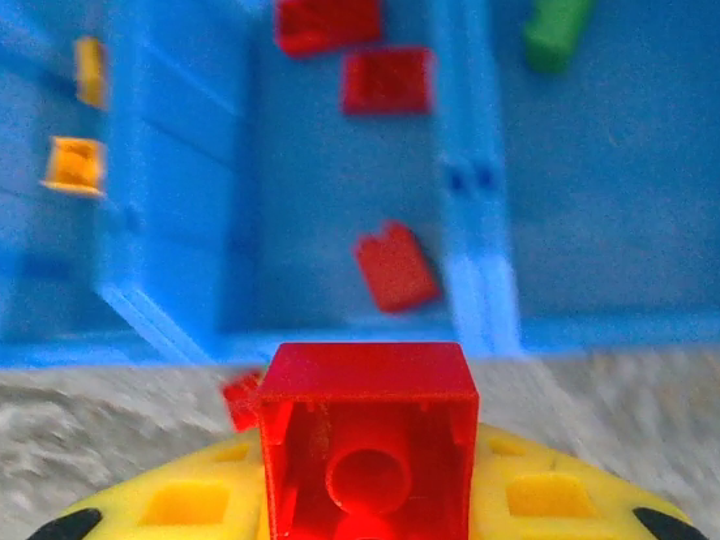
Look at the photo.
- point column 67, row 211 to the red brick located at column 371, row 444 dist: 37.6 cm.
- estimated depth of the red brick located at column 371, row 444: 6.4 cm.
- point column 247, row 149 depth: 31.9 cm.
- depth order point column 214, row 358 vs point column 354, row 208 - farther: Point column 354, row 208.
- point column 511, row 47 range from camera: 29.2 cm.
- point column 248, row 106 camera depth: 32.4 cm.
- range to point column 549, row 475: 7.1 cm.
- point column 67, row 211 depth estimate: 36.6 cm.
